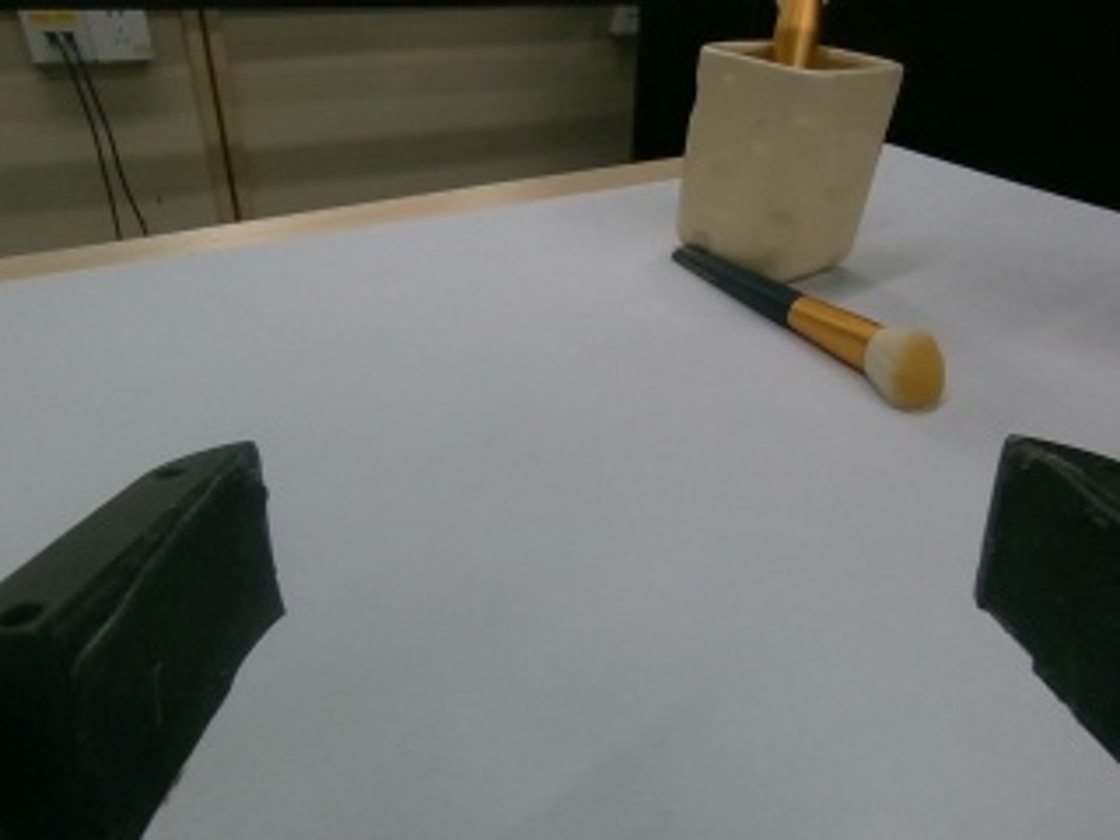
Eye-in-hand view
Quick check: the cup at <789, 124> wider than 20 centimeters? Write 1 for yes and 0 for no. 0
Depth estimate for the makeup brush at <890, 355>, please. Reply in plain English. That's 31.1 centimeters.
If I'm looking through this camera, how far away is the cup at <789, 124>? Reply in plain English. It's roughly 35.4 centimeters from the lens.
